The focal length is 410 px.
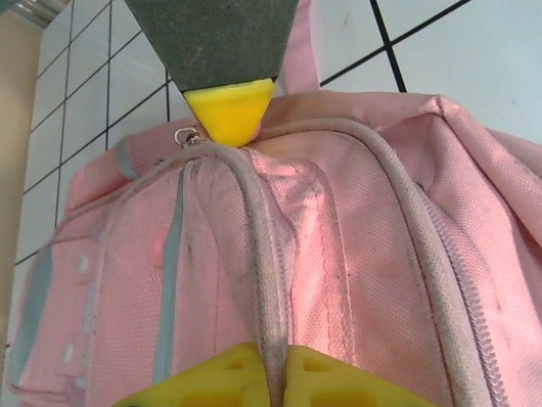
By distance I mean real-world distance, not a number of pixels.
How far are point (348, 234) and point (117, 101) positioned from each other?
1.298ft

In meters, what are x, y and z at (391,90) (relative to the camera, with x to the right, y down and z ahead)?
(0.071, -0.067, 0.242)

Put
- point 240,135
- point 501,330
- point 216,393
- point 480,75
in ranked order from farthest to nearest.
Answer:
point 480,75
point 240,135
point 501,330
point 216,393

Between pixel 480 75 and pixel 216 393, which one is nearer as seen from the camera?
pixel 216 393

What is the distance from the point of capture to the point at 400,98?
15.7 centimetres

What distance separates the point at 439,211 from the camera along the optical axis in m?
0.123

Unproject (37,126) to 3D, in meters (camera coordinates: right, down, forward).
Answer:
(-0.335, -0.111, 0.577)

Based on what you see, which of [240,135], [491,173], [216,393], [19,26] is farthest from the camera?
[19,26]

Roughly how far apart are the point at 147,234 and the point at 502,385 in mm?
138

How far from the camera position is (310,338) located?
112mm

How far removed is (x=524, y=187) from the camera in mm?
126

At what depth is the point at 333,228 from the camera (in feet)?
0.423

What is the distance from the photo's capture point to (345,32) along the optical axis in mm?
275

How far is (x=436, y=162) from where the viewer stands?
0.139m

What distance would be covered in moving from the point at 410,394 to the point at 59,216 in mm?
474

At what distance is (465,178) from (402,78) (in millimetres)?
129

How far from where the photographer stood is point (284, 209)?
127 mm

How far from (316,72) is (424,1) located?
76 mm

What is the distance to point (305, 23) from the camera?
29.9cm

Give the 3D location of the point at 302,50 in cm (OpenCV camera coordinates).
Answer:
(2.2, -10.9, 29.3)

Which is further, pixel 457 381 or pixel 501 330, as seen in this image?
pixel 501 330

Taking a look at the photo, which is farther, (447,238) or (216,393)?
(447,238)

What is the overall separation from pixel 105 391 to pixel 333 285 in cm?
12.3
